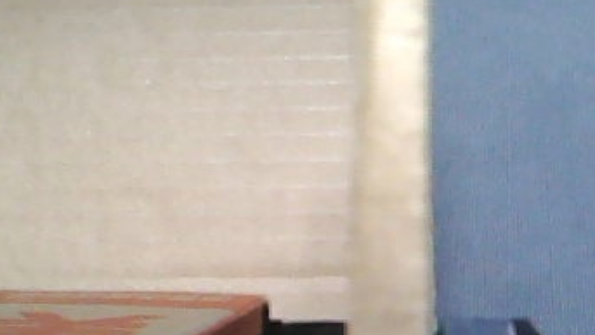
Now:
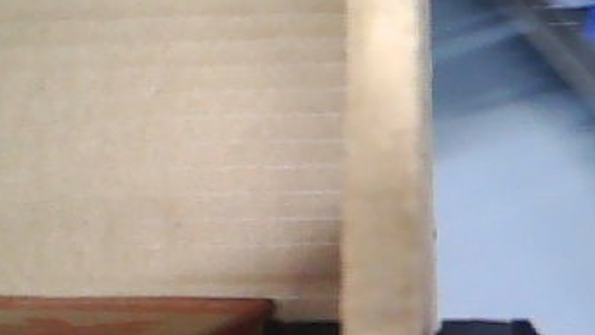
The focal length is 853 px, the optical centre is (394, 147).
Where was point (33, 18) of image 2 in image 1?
[29, 12]
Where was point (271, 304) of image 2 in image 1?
[268, 300]
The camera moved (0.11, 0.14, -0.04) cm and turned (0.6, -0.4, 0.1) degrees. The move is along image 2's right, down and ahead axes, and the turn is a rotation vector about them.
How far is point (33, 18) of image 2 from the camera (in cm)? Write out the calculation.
Same point in image 1: (29, 12)
Lens distortion: small
With the camera's turn undone = (29, 12) rotated by (-0.6, 0.4, -0.1) degrees = (36, 22)
Disparity in y = 22 - 18 = 4 px, too small to triangulate
Estimated depth ~ 26.8 cm
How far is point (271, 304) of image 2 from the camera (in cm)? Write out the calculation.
Same point in image 1: (268, 300)
Lens distortion: small
With the camera's turn undone = (268, 300) rotated by (-0.6, 0.4, -0.1) degrees = (274, 309)
Disparity in y = 309 - 304 = 5 px, too small to triangulate
Estimated depth ~ 23.7 cm
